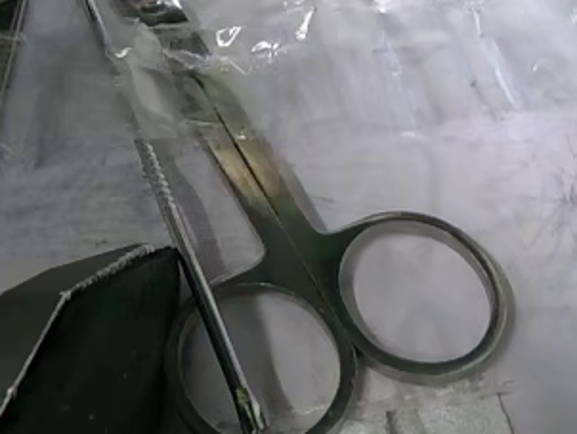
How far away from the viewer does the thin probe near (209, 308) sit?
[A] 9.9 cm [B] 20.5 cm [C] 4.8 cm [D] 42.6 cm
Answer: A
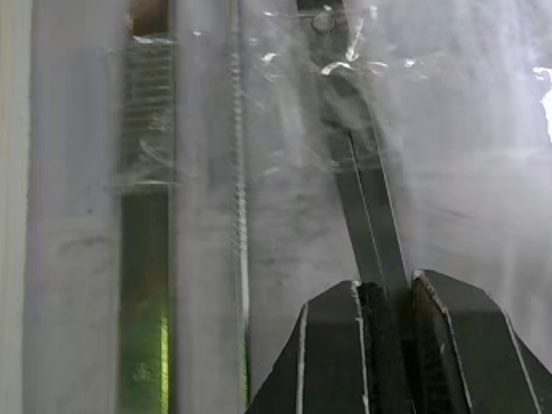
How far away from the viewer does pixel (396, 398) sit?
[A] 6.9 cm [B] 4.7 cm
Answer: A
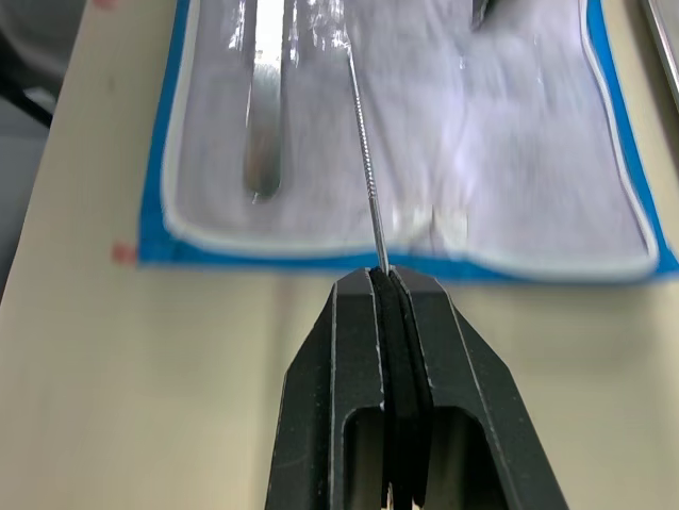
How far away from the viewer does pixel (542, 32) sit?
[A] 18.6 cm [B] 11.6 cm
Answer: A
